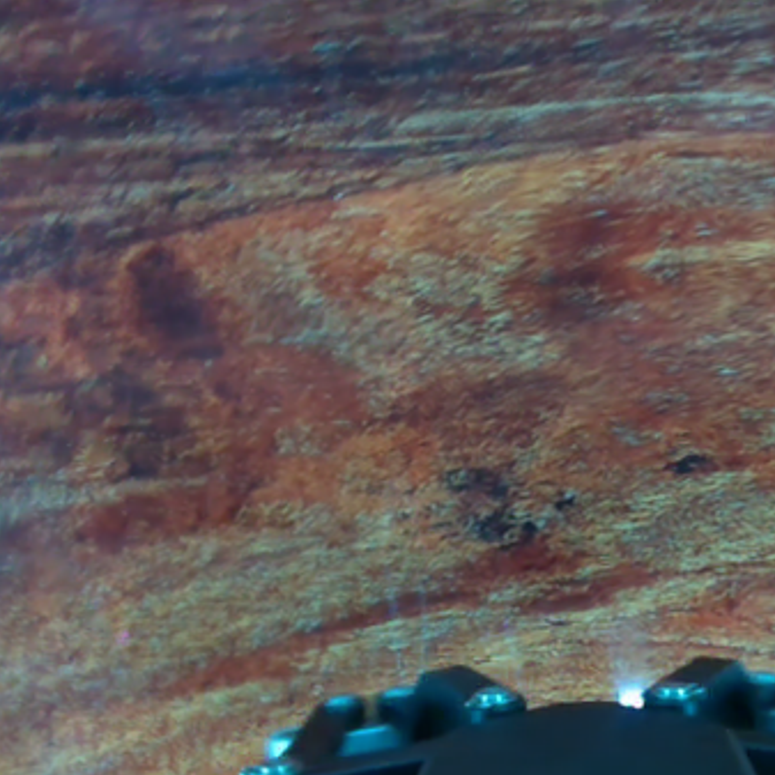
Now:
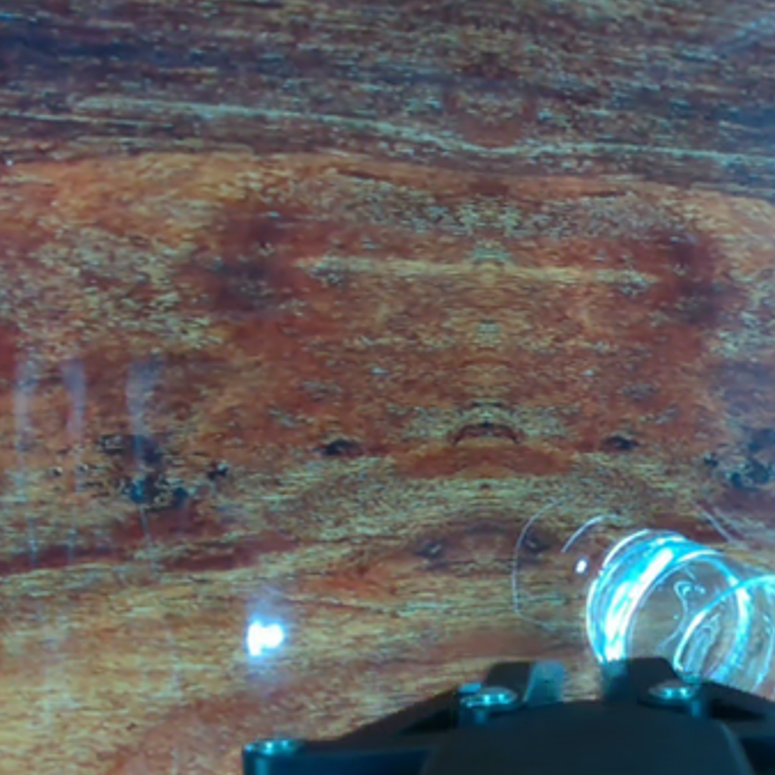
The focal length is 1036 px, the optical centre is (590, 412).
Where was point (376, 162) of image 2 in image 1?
[705, 137]
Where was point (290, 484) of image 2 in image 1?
[642, 509]
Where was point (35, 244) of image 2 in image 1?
[369, 278]
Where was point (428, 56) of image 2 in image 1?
[756, 7]
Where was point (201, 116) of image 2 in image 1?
[520, 118]
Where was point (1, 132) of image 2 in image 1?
[328, 167]
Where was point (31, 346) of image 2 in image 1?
[371, 383]
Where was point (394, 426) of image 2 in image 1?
[750, 434]
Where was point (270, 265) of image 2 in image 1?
[601, 268]
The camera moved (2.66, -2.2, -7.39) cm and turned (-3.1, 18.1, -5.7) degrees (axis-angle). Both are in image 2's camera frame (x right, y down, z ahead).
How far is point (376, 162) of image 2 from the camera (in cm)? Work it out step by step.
Match in image 1: (705, 137)
Lens distortion: small
With the camera's turn undone = (705, 137) rotated by (3.1, -18.1, 5.7) degrees = (405, 69)
Parallax in y = 69 - 162 = -93 px
Pixels from centre = 69 - 412 = -343 px
Depth = (focal length · move down - pixels from centre · move ahead) / parallax = (1036 · (-2.2) - (-343) · (-7.39)) / (-93) = (-2279.2 - 2534.77) / (-93) = -4813.97 / (-93) = 51.8 cm
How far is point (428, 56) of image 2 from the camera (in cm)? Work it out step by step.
Match in image 1: (756, 7)
Lens distortion: small
With the camera's turn undone = (756, 7) rotated by (3.1, -18.1, 5.7) degrees = (470, -54)
Parallax in y = -54 - 56 = -110 px
Pixels from centre = -54 - 412 = -466 px
Depth = (focal length · move down - pixels from centre · move ahead) / parallax = (1036 · (-2.2) - (-466) · (-7.39)) / (-110) = (-2279.2 - 3443.74) / (-110) = -5722.94 / (-110) = 52.0 cm
